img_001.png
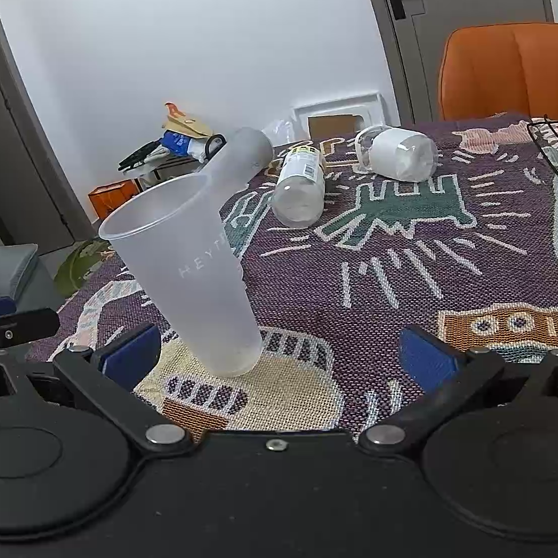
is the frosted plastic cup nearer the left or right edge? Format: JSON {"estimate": "left"}
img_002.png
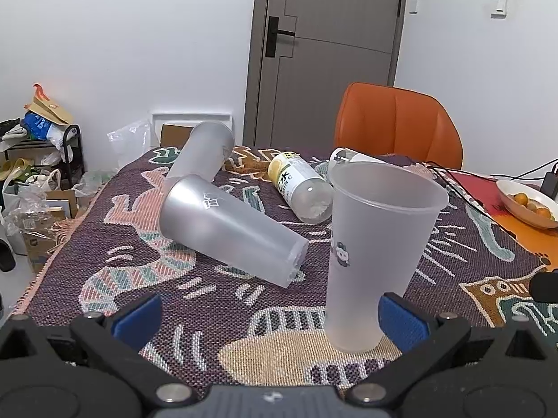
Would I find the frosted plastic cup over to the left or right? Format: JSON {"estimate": "right"}
